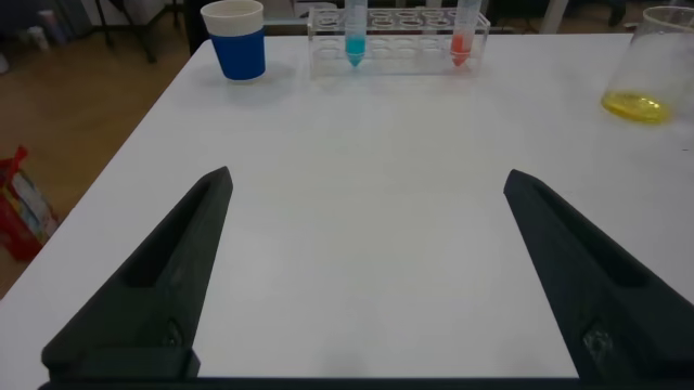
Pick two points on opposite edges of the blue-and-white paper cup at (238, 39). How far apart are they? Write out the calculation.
Physical size ≈ 6.2 cm
Endpoints: (213, 41), (262, 39)
Size in the image = sqrt((262 - 213)^2 + (41 - 39)^2) = 49 px
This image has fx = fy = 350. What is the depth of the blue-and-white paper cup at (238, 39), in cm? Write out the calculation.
Distance = focal length * physical size / size in the image = 350 * 6.2 / 49 = 44.3 cm
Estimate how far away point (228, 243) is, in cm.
28.4
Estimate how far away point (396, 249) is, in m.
0.278
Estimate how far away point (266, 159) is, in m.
0.360
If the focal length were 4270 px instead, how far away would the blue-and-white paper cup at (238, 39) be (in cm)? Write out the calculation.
Distance = focal length * physical size / size in the image = 4270 * 6.2 / 49 = 540.3 cm
